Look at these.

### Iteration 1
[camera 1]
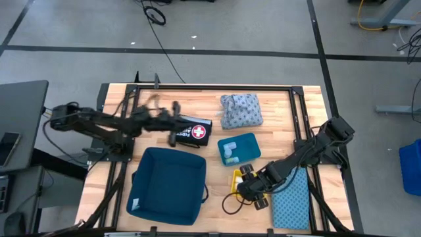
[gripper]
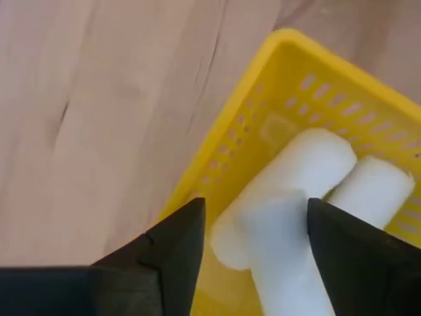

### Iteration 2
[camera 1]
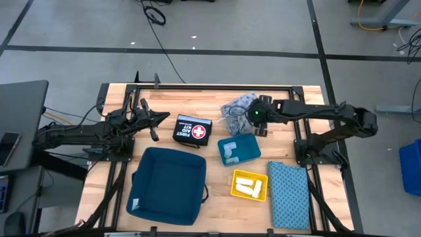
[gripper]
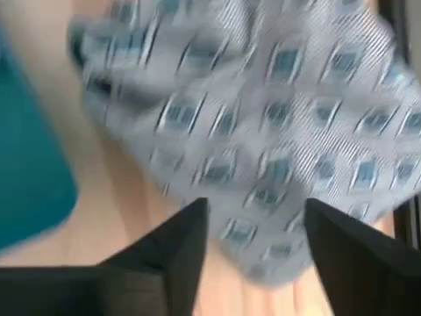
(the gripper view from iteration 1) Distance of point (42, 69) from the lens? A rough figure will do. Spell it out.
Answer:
one hundred sixty-six millimetres
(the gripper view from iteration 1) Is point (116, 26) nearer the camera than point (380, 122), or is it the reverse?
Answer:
point (380, 122)
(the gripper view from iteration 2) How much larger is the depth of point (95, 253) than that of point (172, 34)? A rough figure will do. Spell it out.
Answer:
sixty-four millimetres
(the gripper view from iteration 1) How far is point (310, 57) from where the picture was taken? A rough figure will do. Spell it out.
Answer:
ninety-seven millimetres
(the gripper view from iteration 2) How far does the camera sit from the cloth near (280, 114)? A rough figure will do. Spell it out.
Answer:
one hundred forty-five millimetres
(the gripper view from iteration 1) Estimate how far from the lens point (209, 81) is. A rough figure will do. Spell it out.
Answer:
one hundred fifty-six millimetres
